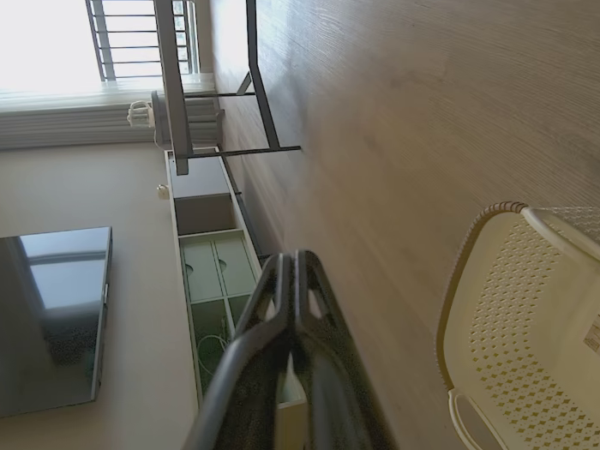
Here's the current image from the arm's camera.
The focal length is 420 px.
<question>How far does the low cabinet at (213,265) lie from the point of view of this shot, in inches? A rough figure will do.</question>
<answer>Its depth is about 72 in.</answer>
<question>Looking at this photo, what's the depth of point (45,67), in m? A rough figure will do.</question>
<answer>Looks like 3.36 m.</answer>
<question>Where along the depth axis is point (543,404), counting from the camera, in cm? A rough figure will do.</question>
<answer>That's 57 cm.</answer>
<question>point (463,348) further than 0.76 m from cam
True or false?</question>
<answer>false</answer>
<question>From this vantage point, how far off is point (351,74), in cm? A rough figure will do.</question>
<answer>Somewhere near 112 cm.</answer>
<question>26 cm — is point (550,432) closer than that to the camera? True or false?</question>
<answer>false</answer>
